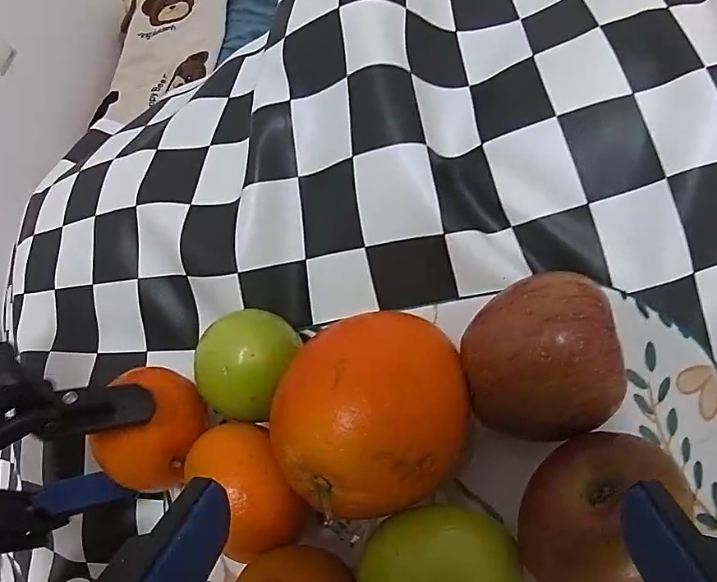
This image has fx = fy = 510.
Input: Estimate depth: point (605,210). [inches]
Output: 8
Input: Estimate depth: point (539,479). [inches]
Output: 6
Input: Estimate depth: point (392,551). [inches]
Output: 6
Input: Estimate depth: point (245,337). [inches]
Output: 8
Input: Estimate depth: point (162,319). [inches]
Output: 11
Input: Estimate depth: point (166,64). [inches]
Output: 41
